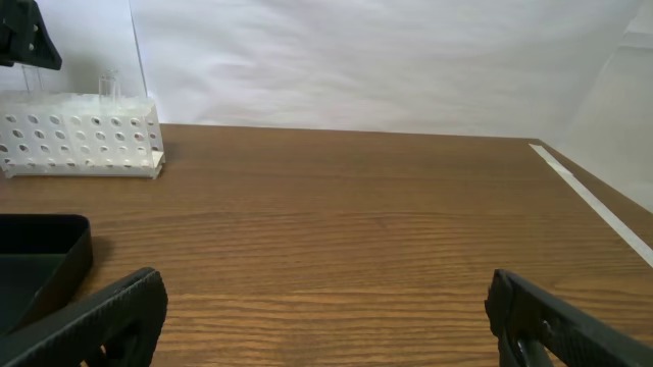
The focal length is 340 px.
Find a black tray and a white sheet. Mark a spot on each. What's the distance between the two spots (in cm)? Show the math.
Black tray: pixel (46, 254), depth ≈ 31.7 cm
White sheet: pixel (443, 66), depth ≈ 59.5 cm
Offset in the image plane ≈ 55.4 cm
Depth offset = 59.5 − 31.7 = 27.8 cm
Straight-line distance = √(offset in the image plane² + depth offset²) = √(55.4² + 27.8²) = 62.0 cm
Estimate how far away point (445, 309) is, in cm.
31.3
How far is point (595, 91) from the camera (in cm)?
66.0
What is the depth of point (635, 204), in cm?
51.7
